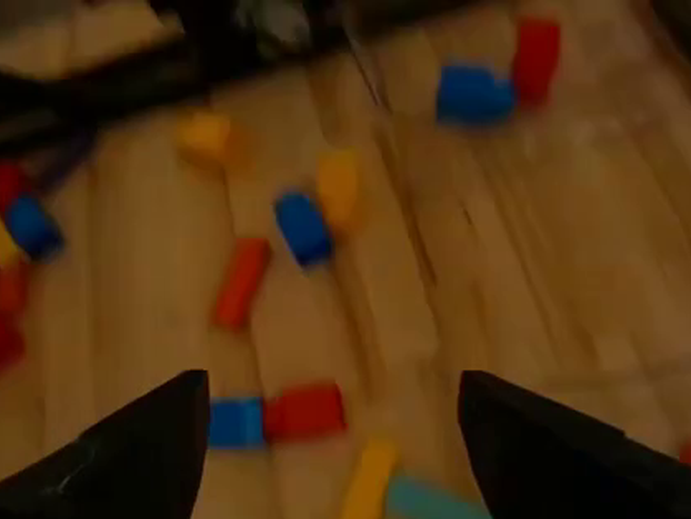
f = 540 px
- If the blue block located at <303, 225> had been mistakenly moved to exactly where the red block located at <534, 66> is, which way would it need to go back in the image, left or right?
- left
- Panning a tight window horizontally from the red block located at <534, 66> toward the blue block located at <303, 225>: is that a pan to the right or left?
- left
